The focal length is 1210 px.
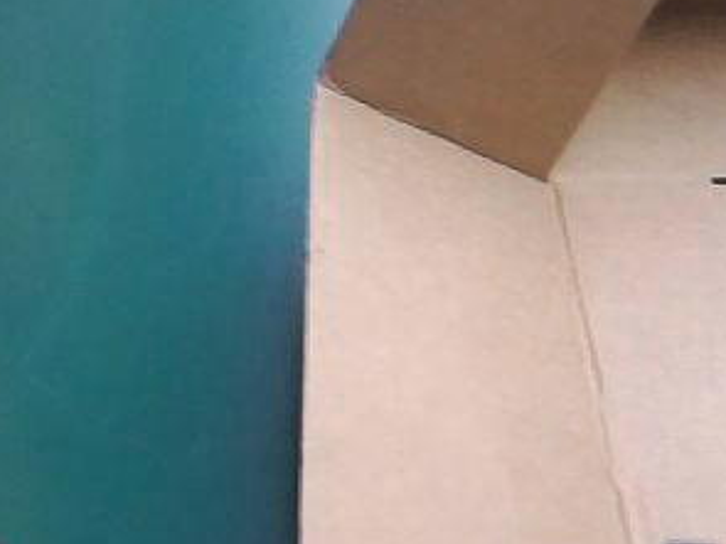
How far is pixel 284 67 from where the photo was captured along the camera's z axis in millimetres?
505

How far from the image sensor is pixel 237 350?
1.258 ft

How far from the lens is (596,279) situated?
408 millimetres

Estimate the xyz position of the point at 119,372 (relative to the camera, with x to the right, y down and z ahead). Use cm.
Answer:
(-7.6, 3.1, 37.6)

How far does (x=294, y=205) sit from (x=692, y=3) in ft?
0.689

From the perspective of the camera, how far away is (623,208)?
0.436 m

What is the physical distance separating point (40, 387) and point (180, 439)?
5.0 centimetres

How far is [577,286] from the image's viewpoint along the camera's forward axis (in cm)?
40.6

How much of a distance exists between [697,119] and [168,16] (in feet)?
0.747

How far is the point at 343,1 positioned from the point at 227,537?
0.291 metres

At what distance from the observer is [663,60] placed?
0.508 m

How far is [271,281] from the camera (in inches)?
16.07

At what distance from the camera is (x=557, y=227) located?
17.03 inches

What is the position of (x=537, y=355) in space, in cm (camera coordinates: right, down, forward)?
(5.4, 2.6, 37.4)

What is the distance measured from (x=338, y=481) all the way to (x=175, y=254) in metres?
0.148

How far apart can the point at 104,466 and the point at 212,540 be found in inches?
1.64

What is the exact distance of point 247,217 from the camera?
43.3 cm

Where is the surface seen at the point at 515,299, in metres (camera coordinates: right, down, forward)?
(0.049, 0.009, 0.391)
